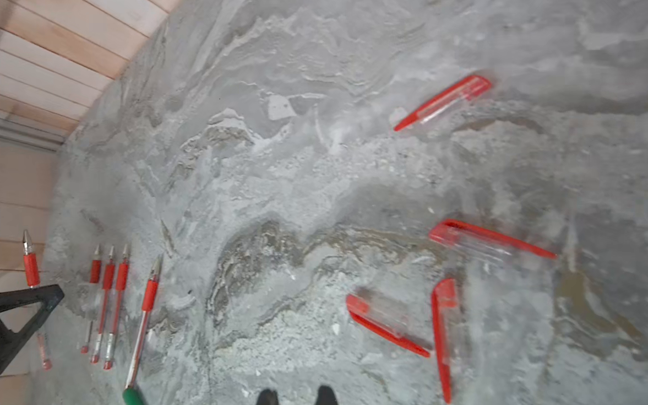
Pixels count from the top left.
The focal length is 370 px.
**What's the depth to the point at (x=256, y=173)?
a. 30.8 cm
b. 19.5 cm
c. 12.4 cm
d. 7.9 cm**
a

**Judging from the image, how far is the point at (x=287, y=53) from the point at (x=573, y=347)?
a. 26.2 cm
b. 56.7 cm**
a

**Does the point at (x=573, y=347) fall at a range of less than 30 cm from the camera?
a. Yes
b. No**
a

**Give the depth of the point at (x=582, y=392) relative to the camera.
a. 7.9 cm
b. 14.9 cm
c. 28.4 cm**
b

**In this image, which is closer: the point at (x=301, y=104) or the point at (x=79, y=155)?
a. the point at (x=301, y=104)
b. the point at (x=79, y=155)**
a

**Okay, the point at (x=319, y=324) versus the point at (x=287, y=53): which one's closer to the camera?
a. the point at (x=319, y=324)
b. the point at (x=287, y=53)**
a

**how far between the point at (x=319, y=324) and the point at (x=301, y=104)
a. 31.8 cm
b. 15.1 cm**
b

